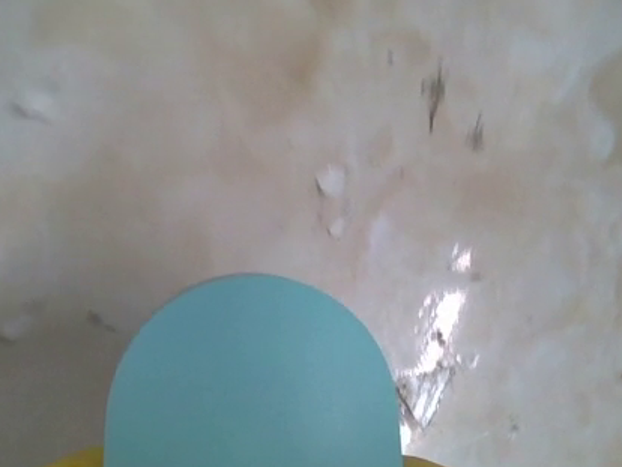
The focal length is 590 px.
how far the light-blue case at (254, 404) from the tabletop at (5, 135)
95 mm

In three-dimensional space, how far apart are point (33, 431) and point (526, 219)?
134 mm

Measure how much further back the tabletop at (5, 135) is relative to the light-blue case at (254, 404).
56 mm

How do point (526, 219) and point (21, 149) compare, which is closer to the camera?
point (21, 149)

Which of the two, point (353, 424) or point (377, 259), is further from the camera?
point (377, 259)

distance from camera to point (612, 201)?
175 mm

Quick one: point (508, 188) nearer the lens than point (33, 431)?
no

